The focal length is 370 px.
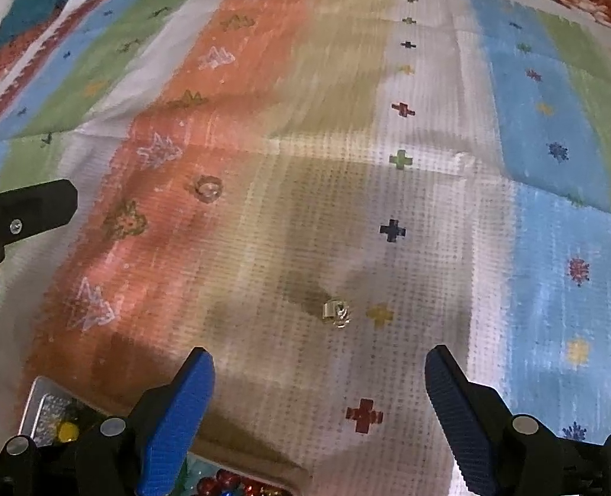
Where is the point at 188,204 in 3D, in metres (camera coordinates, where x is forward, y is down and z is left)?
(0.250, -0.031, 0.083)

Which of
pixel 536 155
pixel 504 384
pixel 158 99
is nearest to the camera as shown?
pixel 504 384

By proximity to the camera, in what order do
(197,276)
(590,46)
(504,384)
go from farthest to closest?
1. (590,46)
2. (197,276)
3. (504,384)

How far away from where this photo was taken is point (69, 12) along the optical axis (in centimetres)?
47.0

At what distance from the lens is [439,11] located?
0.354 m

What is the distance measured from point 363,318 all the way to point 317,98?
18.5 cm

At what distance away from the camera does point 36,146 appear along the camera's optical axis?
296mm

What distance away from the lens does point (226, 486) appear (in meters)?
0.156

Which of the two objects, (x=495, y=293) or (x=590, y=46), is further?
(x=590, y=46)

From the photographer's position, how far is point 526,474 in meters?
0.054

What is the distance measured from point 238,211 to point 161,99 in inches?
6.28

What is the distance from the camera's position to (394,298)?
0.681 ft

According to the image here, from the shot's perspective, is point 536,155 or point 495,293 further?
point 536,155

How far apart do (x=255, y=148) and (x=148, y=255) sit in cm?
11.1

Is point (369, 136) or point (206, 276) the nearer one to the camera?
point (206, 276)

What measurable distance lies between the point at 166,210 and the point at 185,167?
0.131 feet

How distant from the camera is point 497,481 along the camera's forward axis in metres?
0.059

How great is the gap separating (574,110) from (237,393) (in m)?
0.390

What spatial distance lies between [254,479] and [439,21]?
0.459 meters

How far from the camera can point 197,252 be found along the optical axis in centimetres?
23.3

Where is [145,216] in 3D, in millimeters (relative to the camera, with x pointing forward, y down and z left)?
(247, -24, 117)

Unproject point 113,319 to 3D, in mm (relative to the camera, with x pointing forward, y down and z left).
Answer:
(213, 45, 127)

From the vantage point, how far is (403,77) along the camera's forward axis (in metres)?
0.293
